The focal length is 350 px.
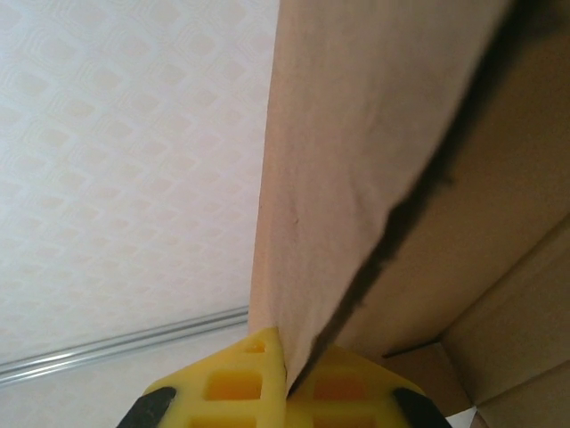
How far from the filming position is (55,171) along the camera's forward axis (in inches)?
17.01

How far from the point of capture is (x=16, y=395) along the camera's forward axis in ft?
2.257

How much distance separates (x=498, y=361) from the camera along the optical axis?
8.56 inches

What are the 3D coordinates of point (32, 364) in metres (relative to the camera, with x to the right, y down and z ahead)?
(-0.515, 0.300, 0.709)

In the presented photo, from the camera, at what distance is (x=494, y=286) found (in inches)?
8.36

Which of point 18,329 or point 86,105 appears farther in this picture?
point 18,329

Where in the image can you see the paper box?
(356, 134)

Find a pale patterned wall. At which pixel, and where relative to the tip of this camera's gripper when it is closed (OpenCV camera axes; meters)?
(117, 160), offset (-0.218, -0.109, 0.359)

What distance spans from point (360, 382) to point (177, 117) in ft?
1.408

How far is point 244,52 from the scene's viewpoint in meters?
0.410

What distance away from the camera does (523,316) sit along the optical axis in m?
0.196

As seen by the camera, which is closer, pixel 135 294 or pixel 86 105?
pixel 86 105

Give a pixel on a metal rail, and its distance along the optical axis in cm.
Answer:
[117, 350], 74.9 cm

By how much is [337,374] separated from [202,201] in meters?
0.509

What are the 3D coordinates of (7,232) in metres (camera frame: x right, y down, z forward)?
(-0.375, 0.021, 0.470)

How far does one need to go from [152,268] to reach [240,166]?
26.1cm

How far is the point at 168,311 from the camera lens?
0.754 m

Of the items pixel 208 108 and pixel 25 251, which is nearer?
pixel 208 108

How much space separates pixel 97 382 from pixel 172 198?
0.469 meters

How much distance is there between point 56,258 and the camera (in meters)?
0.533
